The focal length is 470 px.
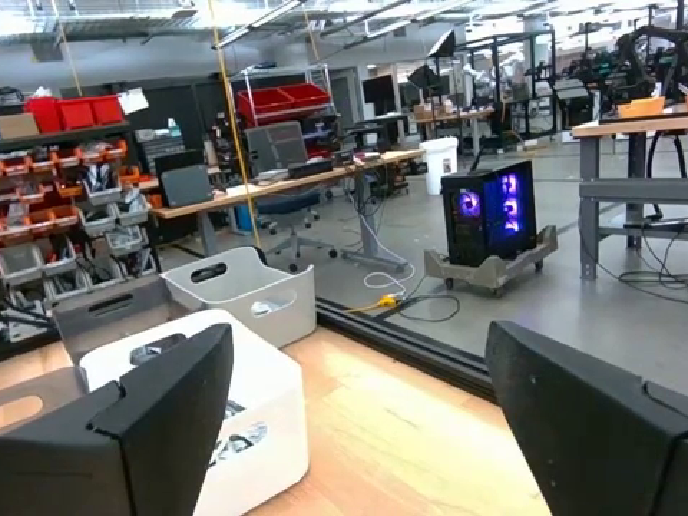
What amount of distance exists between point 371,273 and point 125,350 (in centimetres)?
255.4

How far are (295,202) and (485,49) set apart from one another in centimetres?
265.7

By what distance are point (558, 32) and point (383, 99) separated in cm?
166.6

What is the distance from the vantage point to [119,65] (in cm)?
384.8

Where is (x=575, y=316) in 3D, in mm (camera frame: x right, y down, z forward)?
(980, 248, 2040)

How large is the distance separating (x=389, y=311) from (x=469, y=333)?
451 millimetres

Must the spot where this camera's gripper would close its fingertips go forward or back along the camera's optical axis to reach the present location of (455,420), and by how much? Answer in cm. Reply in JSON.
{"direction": "forward", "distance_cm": 26.4}

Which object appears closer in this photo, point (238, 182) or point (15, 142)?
point (15, 142)

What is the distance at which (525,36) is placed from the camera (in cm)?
432.9

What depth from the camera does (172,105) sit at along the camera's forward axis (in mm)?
3435

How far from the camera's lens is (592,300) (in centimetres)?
216.2

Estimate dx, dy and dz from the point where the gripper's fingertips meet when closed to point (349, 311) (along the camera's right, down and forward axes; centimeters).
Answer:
(0.2, 4.6, 45.7)

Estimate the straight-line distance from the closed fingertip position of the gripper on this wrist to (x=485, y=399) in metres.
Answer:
0.320

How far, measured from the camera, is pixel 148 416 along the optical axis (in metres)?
0.063

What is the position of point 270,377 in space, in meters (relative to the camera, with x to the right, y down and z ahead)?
(-0.051, 0.082, 0.314)

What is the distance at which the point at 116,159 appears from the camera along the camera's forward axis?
182.0cm

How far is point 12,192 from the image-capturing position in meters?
1.611

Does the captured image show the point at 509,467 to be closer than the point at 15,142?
Yes

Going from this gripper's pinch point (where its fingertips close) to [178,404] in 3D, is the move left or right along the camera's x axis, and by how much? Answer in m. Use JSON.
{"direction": "left", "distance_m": 0.030}

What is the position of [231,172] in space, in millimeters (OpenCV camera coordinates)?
(-659, -496, 2664)

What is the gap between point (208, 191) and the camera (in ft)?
7.041

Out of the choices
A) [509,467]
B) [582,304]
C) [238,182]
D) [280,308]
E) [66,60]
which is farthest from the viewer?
[66,60]

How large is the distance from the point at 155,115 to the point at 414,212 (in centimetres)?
223.6

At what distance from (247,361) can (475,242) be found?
7.232 feet

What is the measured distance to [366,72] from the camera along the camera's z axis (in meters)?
4.452

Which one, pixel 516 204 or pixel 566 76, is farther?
pixel 566 76

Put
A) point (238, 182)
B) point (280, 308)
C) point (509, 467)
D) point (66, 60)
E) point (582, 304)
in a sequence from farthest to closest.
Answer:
point (66, 60) > point (238, 182) > point (582, 304) > point (280, 308) > point (509, 467)
